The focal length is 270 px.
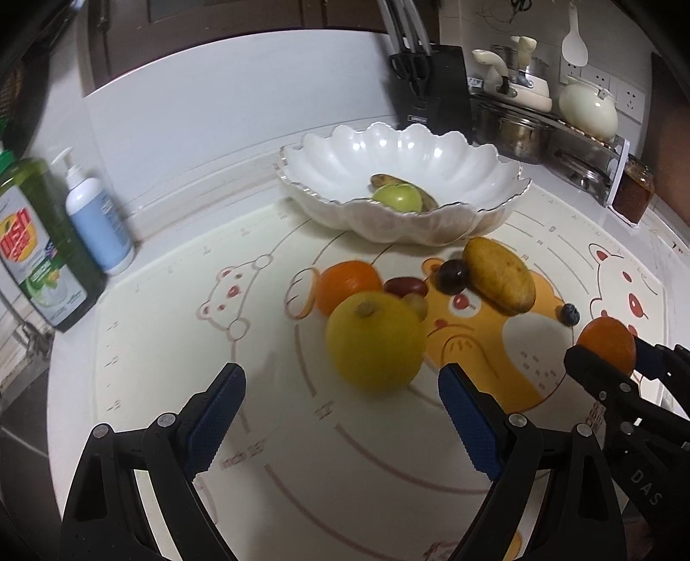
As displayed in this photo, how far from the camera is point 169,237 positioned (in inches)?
12.03

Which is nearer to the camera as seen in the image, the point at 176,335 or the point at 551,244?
the point at 176,335

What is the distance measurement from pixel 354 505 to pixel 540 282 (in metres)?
0.245

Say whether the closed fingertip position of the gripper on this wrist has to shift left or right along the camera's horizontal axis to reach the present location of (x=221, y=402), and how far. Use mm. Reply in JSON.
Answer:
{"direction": "left", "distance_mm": 44}

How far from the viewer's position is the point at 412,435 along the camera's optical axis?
0.135 m

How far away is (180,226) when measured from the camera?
321 millimetres

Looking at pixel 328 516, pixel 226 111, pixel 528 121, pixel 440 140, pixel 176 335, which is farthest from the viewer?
pixel 528 121

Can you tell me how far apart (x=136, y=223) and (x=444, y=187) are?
1.450ft

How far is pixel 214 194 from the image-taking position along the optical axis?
0.348 m

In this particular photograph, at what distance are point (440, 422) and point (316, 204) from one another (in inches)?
7.18

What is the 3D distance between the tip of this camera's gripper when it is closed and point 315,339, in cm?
5.9

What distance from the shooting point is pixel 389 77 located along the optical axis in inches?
15.20

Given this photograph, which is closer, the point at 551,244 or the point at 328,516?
the point at 328,516

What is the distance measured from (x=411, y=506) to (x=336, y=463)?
0.164ft

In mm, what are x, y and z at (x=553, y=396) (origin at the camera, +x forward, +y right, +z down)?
(133, 151, 74)

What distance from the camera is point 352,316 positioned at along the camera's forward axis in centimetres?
12.2

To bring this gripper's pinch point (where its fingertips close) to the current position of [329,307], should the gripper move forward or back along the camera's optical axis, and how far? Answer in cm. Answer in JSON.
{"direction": "forward", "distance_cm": 3.9}

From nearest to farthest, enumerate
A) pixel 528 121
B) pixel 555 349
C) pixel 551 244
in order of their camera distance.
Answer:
pixel 555 349 < pixel 551 244 < pixel 528 121

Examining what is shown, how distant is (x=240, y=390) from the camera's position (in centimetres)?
10.3

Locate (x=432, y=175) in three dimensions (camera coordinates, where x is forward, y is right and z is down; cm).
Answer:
(33.9, 13.0, -16.9)

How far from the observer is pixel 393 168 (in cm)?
35.1

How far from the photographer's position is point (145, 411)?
0.146m

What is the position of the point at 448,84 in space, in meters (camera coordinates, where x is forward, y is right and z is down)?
(0.326, 0.185, -0.362)

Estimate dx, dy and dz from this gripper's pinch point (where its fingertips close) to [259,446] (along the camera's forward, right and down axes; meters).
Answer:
(0.004, -0.049, 0.057)

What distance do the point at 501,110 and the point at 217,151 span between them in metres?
0.575

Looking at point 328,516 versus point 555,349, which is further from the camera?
point 555,349

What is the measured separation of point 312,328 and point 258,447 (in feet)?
0.305
